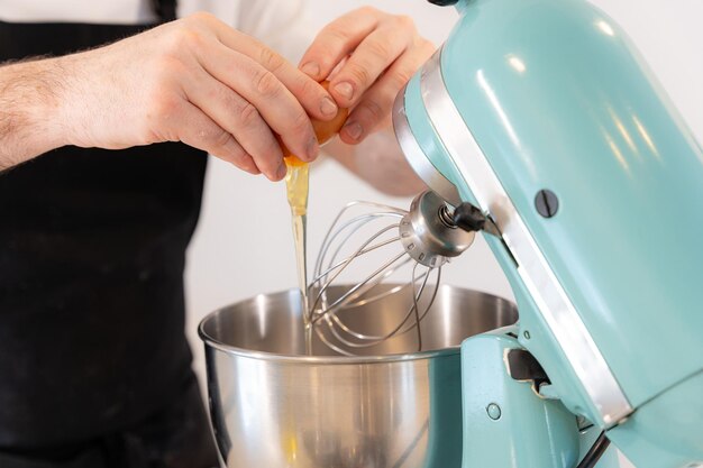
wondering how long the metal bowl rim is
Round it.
About 22 cm.
